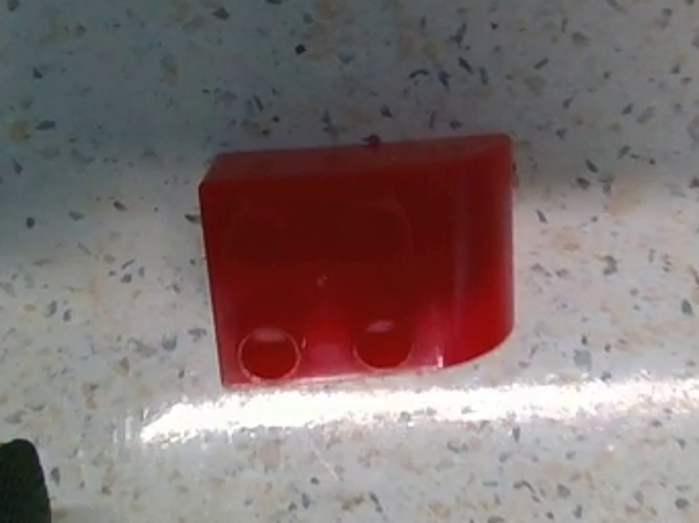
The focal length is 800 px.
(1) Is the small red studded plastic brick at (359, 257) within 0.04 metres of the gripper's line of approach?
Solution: yep
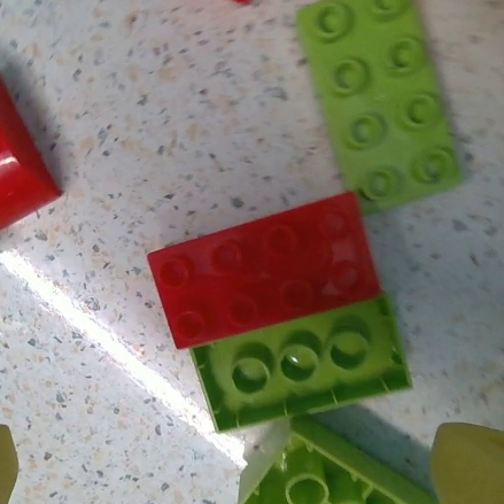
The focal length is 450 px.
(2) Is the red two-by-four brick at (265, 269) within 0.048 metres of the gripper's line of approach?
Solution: yep
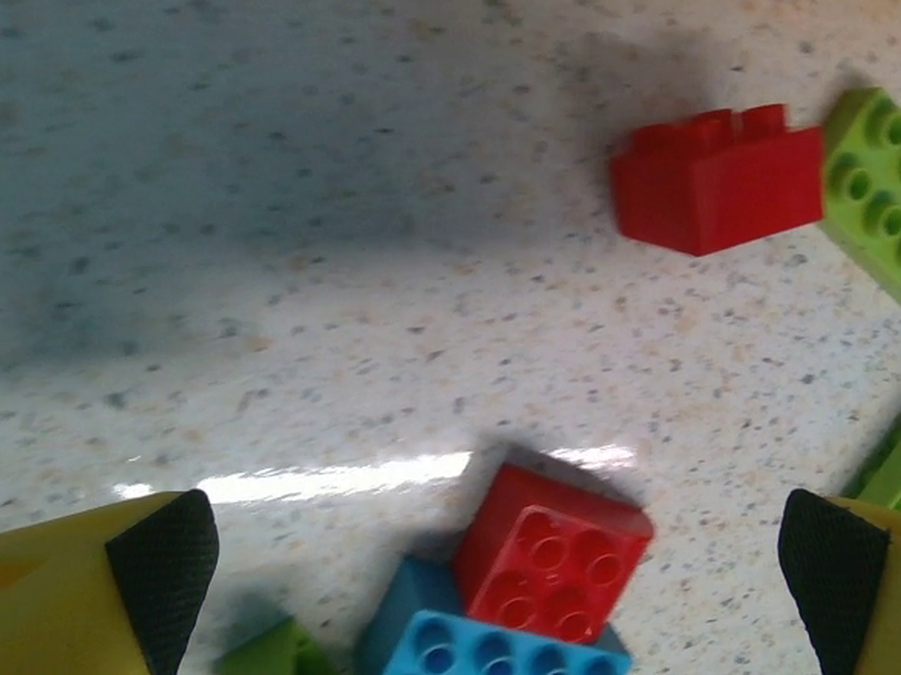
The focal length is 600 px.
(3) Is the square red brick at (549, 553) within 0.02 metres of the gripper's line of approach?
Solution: nope
